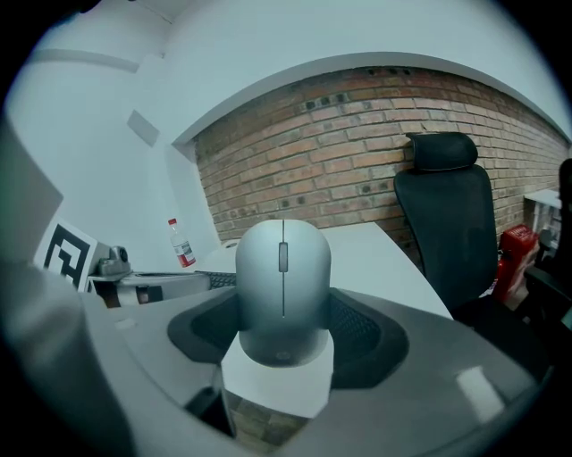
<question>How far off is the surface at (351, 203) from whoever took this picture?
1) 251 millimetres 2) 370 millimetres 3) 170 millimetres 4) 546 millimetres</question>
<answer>4)</answer>
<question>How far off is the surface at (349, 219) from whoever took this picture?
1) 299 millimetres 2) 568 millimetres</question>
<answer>2)</answer>
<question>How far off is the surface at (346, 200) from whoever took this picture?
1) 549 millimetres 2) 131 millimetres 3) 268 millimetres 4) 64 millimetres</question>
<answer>1)</answer>
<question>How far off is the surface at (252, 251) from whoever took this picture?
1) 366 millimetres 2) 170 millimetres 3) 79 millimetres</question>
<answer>3)</answer>
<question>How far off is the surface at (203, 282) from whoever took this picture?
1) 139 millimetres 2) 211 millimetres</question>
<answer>1)</answer>
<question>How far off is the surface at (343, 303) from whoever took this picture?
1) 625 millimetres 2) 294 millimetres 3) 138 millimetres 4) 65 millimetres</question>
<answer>4)</answer>
